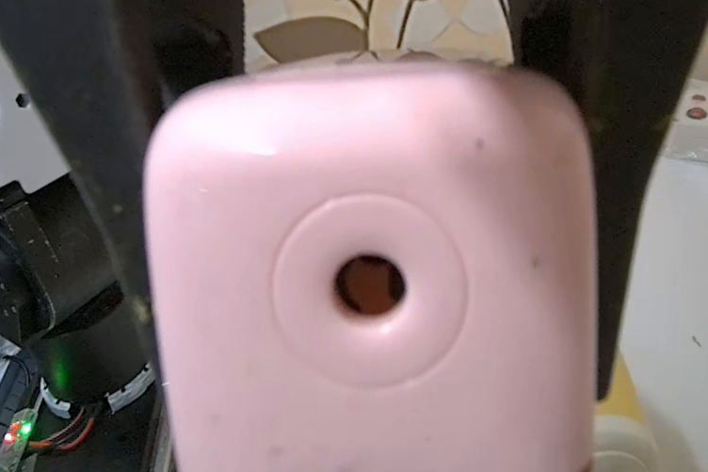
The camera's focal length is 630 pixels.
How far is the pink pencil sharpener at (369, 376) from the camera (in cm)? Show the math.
Actual span ~ 5.1 cm
Edge pixels: (166, 388), (595, 364)
Apparent span = sqrt((595 - 166)**2 + (388 - 364)**2) = 430 px
Depth = focal length * actual span / apparent span = 630 * 5.1 / 430 = 7.5 cm
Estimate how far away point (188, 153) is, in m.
0.070
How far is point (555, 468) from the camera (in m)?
0.076
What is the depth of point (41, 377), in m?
0.387
